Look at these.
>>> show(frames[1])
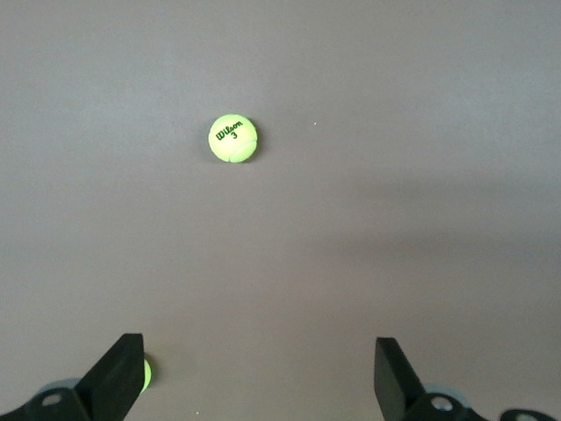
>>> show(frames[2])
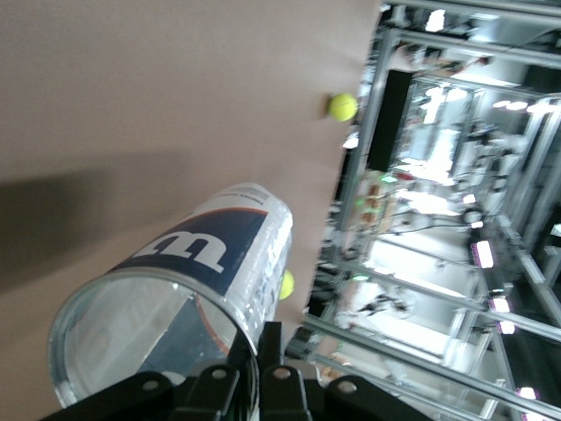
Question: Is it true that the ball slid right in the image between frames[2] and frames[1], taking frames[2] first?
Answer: no

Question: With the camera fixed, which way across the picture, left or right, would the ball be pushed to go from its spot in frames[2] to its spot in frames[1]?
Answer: left

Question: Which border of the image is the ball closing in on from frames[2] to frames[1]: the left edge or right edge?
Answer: left edge

